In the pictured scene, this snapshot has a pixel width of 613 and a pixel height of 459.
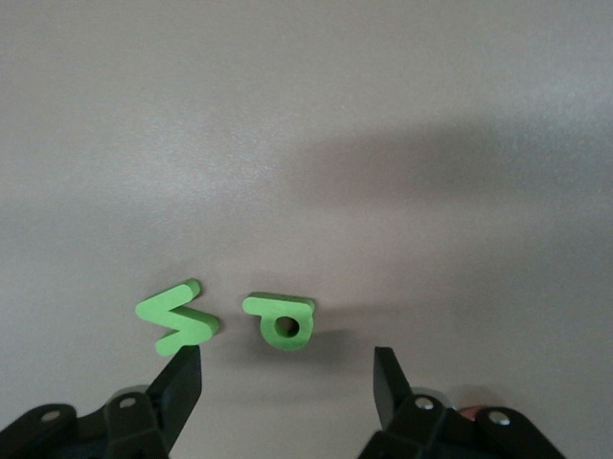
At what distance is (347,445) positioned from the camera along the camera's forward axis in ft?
0.612

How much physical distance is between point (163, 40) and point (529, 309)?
20.0 centimetres

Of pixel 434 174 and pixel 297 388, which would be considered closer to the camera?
pixel 434 174

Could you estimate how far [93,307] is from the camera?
0.621ft

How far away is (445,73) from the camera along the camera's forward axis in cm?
15.0

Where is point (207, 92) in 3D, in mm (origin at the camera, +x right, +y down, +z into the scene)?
(-45, -62, 163)

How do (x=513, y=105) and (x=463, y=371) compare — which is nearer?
(x=513, y=105)

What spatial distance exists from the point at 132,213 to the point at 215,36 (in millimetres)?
89

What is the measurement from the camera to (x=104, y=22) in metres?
0.162

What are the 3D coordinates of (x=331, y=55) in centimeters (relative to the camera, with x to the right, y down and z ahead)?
(0.9, -7.4, 15.4)

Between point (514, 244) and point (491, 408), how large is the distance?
0.263ft

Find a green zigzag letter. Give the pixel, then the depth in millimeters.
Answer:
(177, 318), 178 millimeters

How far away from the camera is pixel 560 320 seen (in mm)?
163

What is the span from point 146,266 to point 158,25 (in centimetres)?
11.0

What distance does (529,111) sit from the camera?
0.149 metres

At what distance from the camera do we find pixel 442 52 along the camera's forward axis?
0.490ft

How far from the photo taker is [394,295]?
170 millimetres
